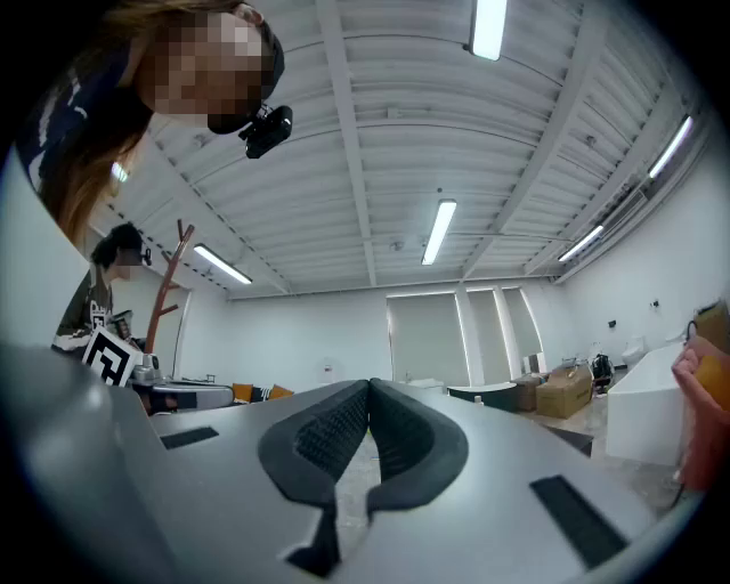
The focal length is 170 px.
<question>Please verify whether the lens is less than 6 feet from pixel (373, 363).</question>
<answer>no</answer>
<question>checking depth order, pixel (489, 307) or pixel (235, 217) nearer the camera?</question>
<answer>It's pixel (235, 217).</answer>
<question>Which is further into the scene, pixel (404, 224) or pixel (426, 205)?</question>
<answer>Pixel (404, 224) lies farther out.</answer>
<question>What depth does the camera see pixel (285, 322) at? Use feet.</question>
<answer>12.8 feet.</answer>
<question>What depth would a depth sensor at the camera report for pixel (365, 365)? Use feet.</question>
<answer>That's 11.4 feet.</answer>
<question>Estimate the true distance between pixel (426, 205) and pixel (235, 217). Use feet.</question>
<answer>Roughly 8.8 feet.</answer>
